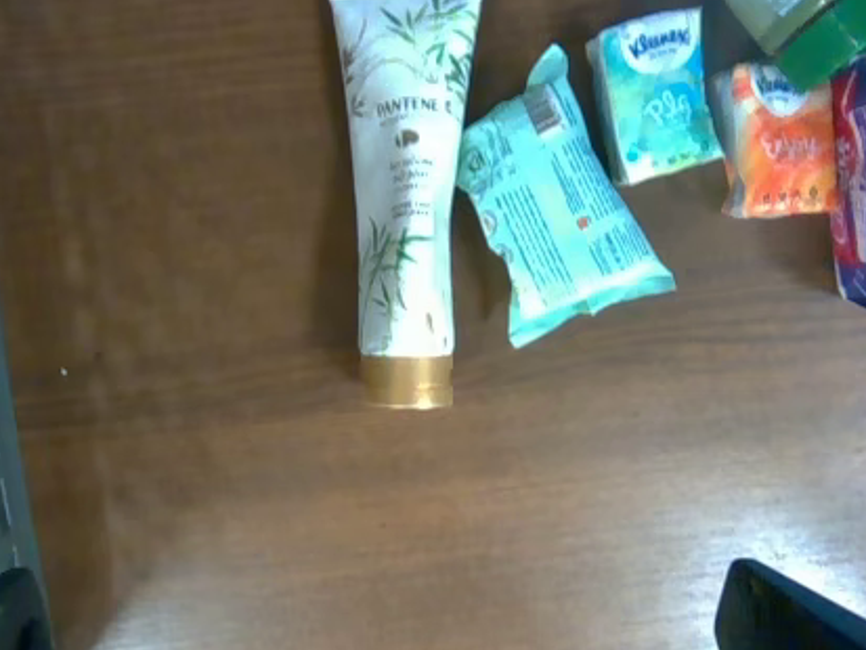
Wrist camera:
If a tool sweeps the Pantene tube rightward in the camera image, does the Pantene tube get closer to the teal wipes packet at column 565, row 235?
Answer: yes
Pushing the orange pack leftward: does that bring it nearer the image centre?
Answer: yes
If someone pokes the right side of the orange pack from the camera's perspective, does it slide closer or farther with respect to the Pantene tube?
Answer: closer
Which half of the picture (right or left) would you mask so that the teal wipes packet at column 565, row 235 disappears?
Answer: right
